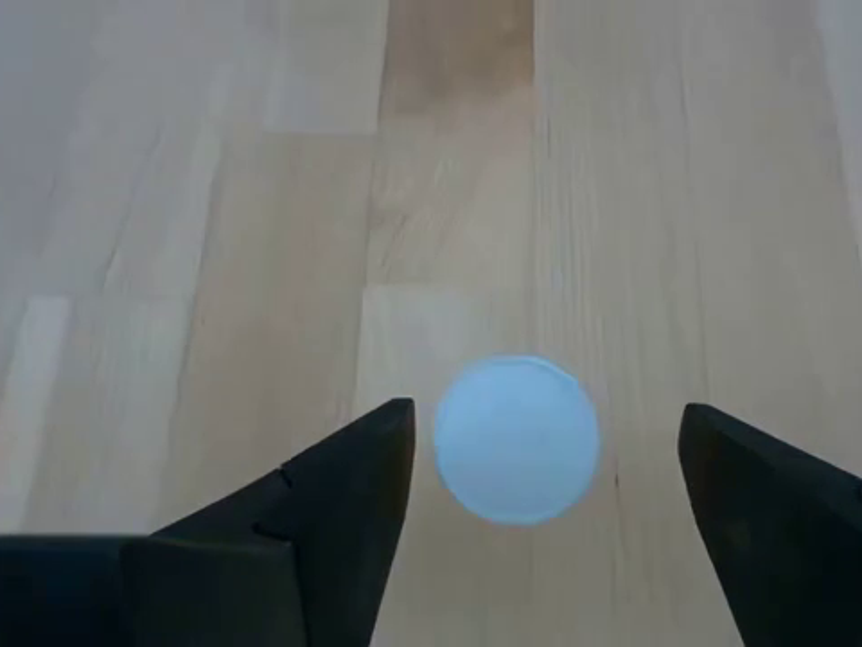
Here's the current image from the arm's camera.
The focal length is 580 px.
Gripper needs to face the white cap. What's the shift across and up/down? In metres, please. Answer in JSON. Use signs: + is left and up. Answer: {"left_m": 0.007, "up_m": 0.011}
